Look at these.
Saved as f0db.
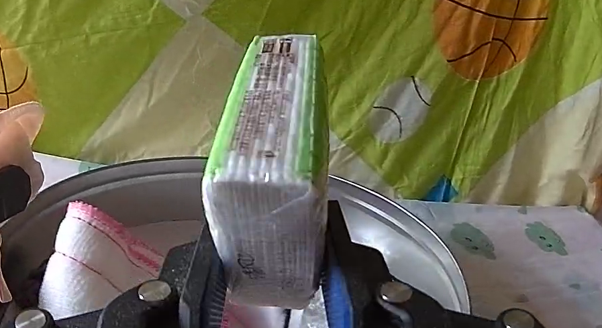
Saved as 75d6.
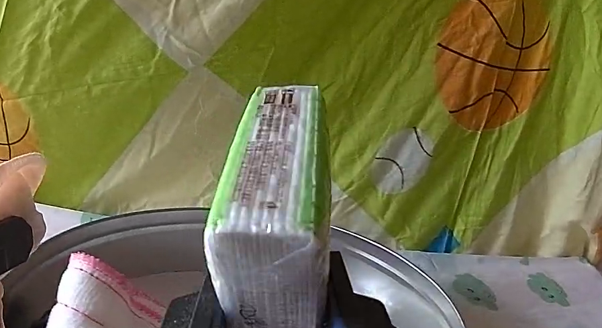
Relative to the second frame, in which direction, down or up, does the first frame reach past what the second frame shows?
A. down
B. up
A
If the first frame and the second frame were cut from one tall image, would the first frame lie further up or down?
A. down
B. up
A
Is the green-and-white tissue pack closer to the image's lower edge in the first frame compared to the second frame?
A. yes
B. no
B
